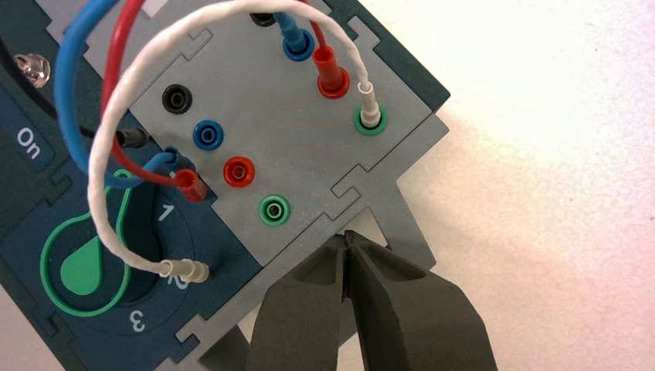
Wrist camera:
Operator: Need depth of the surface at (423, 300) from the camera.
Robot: approx. 7.8cm
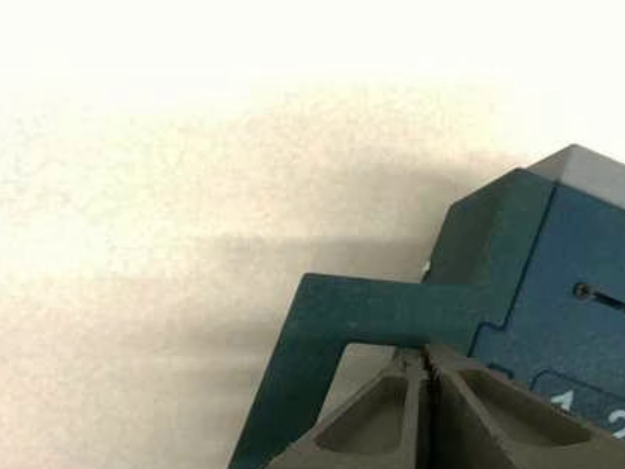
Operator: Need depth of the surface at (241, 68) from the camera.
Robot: approx. 25.2cm
